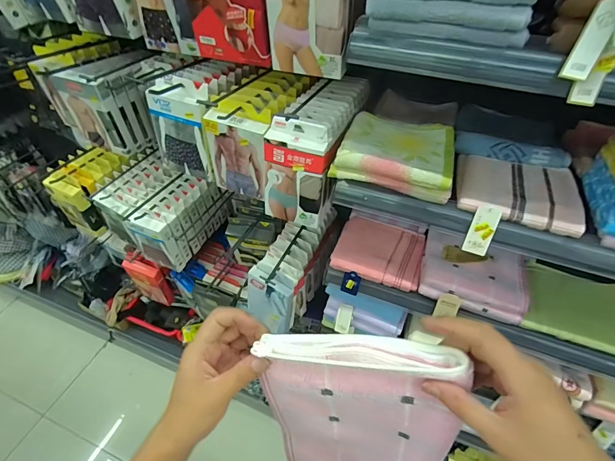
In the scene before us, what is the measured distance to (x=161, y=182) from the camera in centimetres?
107.5

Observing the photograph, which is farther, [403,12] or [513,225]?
[513,225]

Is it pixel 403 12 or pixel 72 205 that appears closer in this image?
pixel 403 12

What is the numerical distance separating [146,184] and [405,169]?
0.81 meters

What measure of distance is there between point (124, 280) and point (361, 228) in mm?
1240

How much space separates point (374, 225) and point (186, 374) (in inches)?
24.81

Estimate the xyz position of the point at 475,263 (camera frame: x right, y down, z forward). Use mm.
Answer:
(346, 67, 727)

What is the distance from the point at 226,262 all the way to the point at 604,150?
0.98m

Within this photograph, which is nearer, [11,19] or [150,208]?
[11,19]

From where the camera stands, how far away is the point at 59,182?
100.7 cm

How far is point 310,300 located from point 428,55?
736 millimetres

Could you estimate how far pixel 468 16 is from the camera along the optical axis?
0.39 meters

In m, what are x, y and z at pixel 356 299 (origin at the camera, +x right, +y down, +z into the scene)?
(0.121, 0.172, 0.875)

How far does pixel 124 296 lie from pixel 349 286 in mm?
1253

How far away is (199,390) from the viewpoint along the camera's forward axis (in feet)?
0.99

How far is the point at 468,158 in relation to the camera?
67.0 centimetres

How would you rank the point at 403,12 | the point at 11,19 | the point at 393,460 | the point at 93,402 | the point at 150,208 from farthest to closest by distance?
the point at 93,402 > the point at 150,208 > the point at 11,19 > the point at 403,12 > the point at 393,460

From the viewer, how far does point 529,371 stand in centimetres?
24.3

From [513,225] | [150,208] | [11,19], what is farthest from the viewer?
[150,208]

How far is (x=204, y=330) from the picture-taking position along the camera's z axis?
0.32 m

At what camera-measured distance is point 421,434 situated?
0.32 metres

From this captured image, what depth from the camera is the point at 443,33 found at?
1.346ft

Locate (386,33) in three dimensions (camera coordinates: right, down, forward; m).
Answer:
(0.098, -0.247, 0.432)
